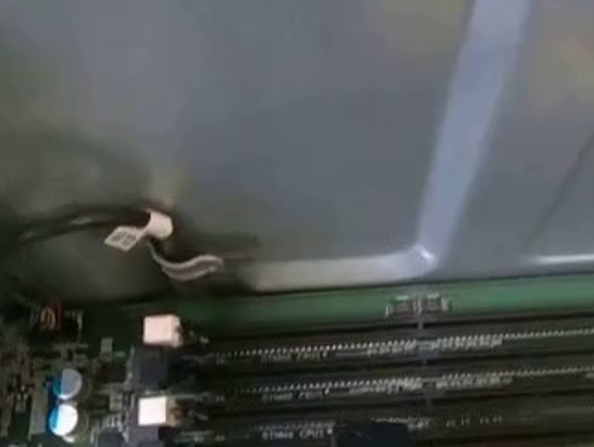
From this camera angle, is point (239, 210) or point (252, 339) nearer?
point (239, 210)

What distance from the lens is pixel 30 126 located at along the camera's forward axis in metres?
0.13

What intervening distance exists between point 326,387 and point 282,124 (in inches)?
3.40

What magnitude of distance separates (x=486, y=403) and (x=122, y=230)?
0.10m

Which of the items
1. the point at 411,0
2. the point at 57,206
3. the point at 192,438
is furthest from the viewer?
the point at 192,438

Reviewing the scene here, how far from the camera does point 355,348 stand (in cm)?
19.7

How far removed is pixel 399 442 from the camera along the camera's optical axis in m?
0.14

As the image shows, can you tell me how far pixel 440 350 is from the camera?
195 millimetres

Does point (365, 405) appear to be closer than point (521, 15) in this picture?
No

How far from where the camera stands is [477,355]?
193 millimetres

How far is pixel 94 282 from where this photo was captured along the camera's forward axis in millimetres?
191

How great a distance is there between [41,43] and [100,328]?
11.3 centimetres

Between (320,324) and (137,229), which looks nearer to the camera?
(137,229)

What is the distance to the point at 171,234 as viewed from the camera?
0.574ft

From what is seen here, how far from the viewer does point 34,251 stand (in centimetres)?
16.5

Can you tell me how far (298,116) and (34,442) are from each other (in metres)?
0.12

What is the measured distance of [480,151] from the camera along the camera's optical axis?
140 mm

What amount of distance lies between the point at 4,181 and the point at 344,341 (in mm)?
97

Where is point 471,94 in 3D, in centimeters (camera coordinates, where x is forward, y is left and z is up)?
(12.5, -3.0, 2.2)

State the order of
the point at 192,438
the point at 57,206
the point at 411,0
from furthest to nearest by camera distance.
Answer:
the point at 192,438 → the point at 57,206 → the point at 411,0

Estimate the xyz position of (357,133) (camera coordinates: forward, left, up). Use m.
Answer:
(0.138, -0.012, 0.017)

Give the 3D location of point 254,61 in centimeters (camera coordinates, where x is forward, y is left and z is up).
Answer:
(11.6, 0.7, 2.6)

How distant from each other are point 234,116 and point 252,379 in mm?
89
